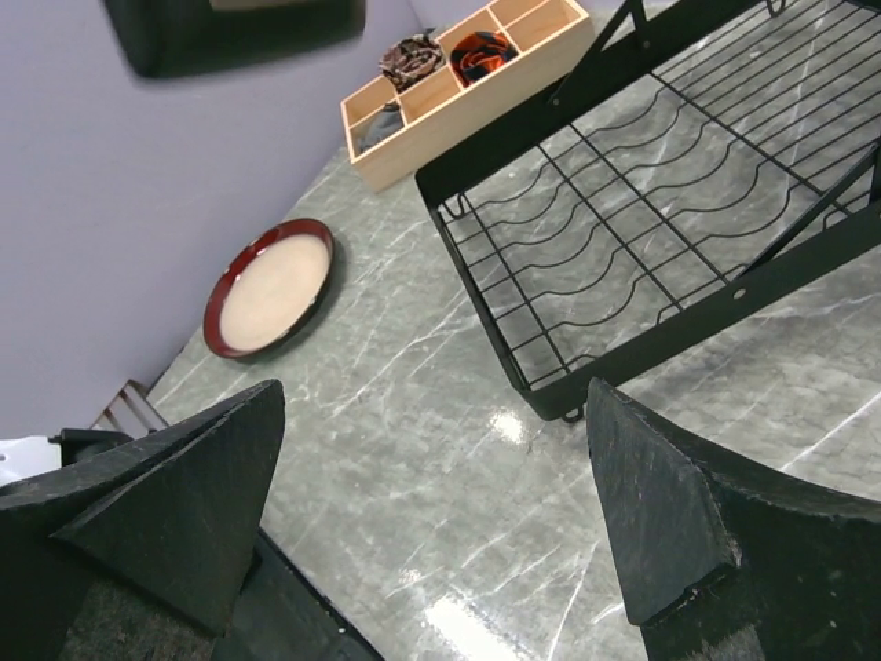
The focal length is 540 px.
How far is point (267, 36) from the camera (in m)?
0.324
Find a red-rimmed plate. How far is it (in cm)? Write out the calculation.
Position in the image: (304, 226)
Opposite edges: (210, 350), (329, 231)
Size in pixels = sqrt((329 - 210)^2 + (350 - 231)^2) = 168 px
True size: about 20.0 cm
Depth = focal length * true size / size in pixels = 540 * 20.0 / 168 = 64.3 cm
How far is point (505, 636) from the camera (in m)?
0.349
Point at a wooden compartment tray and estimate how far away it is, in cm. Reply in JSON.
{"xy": [540, 65], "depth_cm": 59.8}
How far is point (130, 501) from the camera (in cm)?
8.0
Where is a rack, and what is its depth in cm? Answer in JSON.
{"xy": [686, 179], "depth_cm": 46.1}
